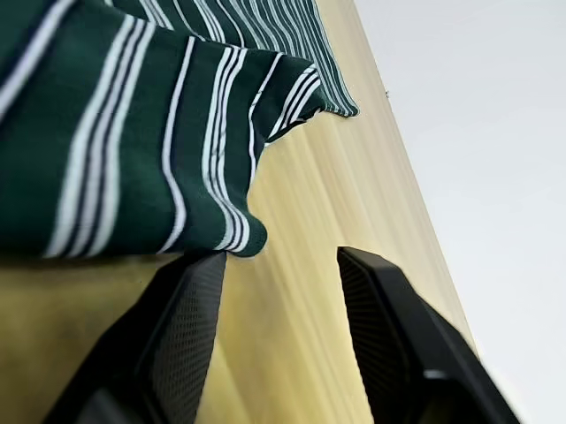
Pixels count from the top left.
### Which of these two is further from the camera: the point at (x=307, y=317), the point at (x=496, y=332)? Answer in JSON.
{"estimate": "point at (x=496, y=332)"}

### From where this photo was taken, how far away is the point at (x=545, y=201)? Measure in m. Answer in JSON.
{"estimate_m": 0.485}

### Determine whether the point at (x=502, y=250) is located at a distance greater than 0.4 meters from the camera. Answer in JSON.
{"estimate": true}

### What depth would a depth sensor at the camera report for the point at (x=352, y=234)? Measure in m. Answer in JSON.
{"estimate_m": 0.238}

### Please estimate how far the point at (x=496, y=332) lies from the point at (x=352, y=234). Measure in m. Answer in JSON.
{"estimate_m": 0.558}

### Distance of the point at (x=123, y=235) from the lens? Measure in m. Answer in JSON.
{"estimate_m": 0.080}

